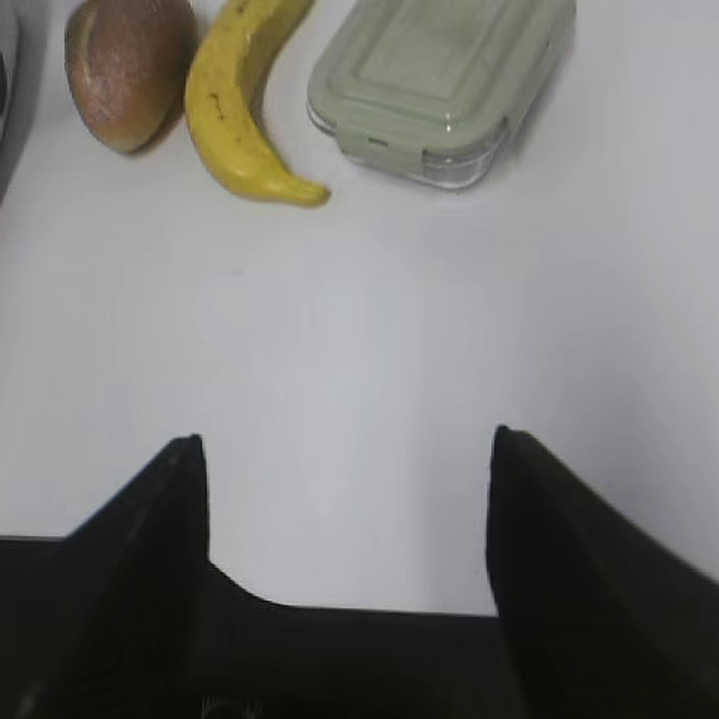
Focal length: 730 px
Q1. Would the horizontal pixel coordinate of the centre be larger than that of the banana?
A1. yes

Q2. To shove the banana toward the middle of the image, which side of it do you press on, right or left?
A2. left

